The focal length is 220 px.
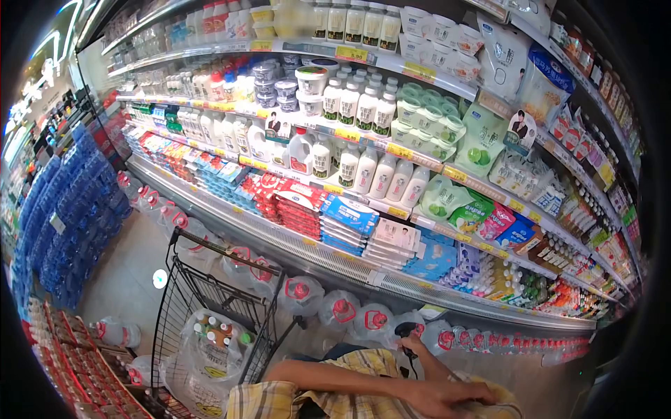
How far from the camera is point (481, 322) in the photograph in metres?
1.009

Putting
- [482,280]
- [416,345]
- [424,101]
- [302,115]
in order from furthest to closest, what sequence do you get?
[482,280] > [302,115] > [424,101] > [416,345]

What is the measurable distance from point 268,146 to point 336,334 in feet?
3.864

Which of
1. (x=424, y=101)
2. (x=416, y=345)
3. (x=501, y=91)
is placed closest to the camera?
(x=501, y=91)

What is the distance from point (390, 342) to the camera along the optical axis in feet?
3.383

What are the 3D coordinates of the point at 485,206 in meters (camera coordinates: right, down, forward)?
(0.687, 0.015, 0.758)

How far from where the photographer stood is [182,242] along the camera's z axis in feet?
4.402

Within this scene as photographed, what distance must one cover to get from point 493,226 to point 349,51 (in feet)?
3.074

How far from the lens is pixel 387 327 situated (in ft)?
3.319

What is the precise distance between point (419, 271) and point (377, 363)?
0.685 meters

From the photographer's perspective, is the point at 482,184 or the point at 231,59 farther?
the point at 231,59

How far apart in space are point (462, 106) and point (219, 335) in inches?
54.77

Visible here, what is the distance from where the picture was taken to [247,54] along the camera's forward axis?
85.2 cm

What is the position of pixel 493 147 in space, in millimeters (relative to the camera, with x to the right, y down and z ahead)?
(549, -186, 544)

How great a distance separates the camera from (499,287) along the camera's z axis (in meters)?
0.936

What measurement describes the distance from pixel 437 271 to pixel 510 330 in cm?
97.4

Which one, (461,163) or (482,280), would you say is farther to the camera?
(482,280)

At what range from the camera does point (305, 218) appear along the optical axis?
3.581ft

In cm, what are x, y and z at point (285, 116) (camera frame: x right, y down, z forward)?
(-15.7, -31.9, 73.7)

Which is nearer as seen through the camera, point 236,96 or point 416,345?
point 416,345

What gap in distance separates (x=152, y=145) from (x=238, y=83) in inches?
42.03

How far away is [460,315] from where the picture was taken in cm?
100.5

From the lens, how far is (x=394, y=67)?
47.8 cm
